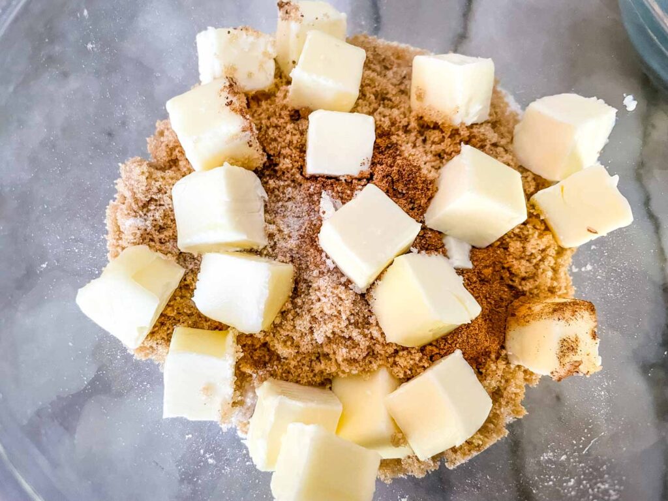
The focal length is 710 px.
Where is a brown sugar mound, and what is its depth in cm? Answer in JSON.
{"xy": [321, 286], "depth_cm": 16.7}
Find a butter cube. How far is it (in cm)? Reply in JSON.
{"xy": [440, 407], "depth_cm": 15.8}
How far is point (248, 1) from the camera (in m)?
0.220
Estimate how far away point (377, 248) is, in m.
0.159
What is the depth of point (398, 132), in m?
0.181
